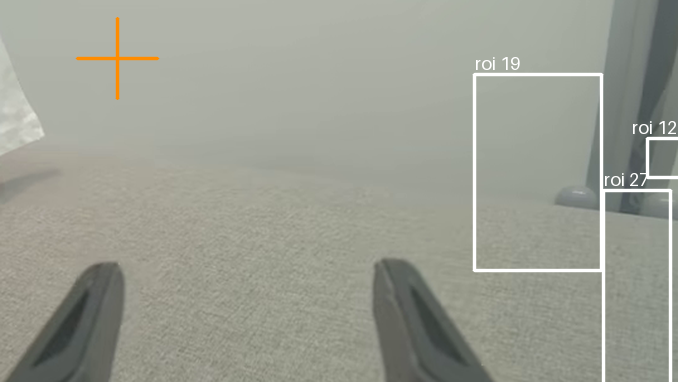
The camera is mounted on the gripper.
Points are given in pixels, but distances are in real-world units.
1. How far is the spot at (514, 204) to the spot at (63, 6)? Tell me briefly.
Best guess: 70.8cm.
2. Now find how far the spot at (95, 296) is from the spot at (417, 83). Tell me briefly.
approx 60.8cm
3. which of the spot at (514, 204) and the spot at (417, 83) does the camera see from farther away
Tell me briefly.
The spot at (417, 83) is further away.
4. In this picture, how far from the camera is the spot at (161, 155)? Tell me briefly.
I'd say 85.7cm.
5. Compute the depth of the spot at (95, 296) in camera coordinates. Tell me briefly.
It's roughly 9.0cm from the lens.
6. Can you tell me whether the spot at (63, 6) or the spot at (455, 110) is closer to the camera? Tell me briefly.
Looks like the spot at (455, 110).
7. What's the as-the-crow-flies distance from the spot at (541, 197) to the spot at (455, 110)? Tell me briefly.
They're about 12.4cm apart.
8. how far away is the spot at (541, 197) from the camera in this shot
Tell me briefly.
About 67.2cm.
